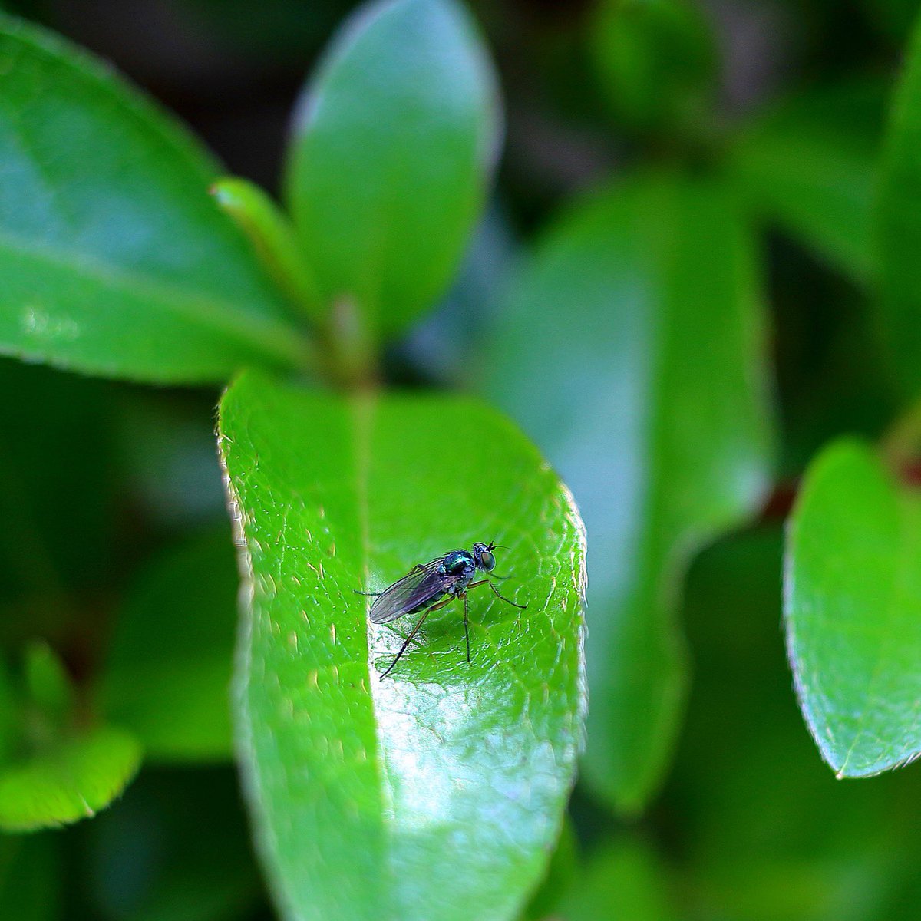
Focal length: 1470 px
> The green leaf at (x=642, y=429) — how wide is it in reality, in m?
The green leaf at (x=642, y=429): about 0.015 m.
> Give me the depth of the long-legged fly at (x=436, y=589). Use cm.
6.1 cm or so.
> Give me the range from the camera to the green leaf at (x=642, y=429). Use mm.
Depth: 76 mm.
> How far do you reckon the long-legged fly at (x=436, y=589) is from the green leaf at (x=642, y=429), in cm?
My estimate is 2.0 cm.
